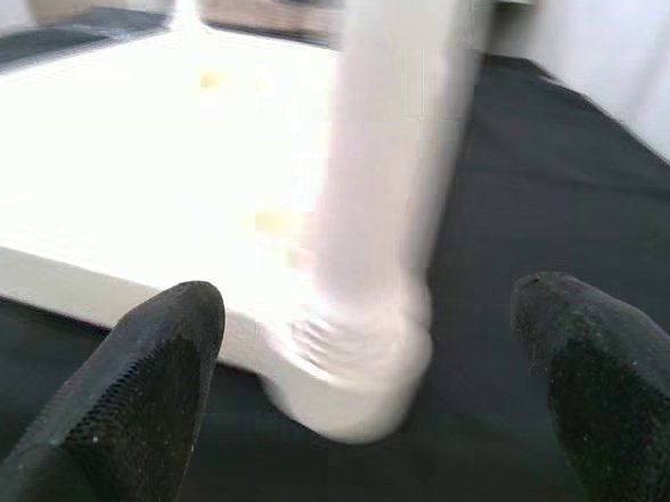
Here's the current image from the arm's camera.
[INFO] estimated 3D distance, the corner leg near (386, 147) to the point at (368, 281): 48 millimeters.
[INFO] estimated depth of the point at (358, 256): 149 millimeters.
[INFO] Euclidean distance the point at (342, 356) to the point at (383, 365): 17 millimeters.
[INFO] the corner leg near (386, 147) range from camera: 127 millimeters.
